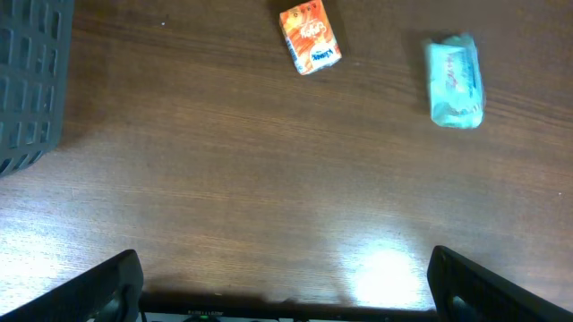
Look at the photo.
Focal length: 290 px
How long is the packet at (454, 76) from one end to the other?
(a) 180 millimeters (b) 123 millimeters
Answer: b
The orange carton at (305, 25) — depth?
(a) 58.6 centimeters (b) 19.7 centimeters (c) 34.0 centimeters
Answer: c
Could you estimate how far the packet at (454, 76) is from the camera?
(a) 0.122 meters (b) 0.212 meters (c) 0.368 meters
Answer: c
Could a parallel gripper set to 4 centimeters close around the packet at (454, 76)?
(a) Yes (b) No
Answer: b
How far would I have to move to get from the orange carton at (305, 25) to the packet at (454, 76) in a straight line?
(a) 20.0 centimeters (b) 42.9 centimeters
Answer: a
